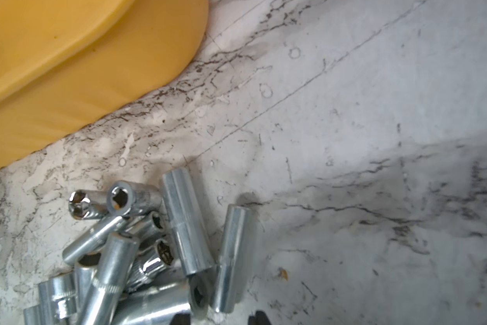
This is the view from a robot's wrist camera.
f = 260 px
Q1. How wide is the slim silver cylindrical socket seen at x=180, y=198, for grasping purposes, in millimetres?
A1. About 16 mm.

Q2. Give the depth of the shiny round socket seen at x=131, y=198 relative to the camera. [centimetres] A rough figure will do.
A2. About 13 cm.

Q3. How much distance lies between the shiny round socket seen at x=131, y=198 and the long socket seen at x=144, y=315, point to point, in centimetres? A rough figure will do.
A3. About 5 cm.

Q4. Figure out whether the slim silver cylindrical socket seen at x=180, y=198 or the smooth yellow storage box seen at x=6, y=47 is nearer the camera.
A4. The slim silver cylindrical socket.

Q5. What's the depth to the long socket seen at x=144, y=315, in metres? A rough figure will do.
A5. About 0.13 m.

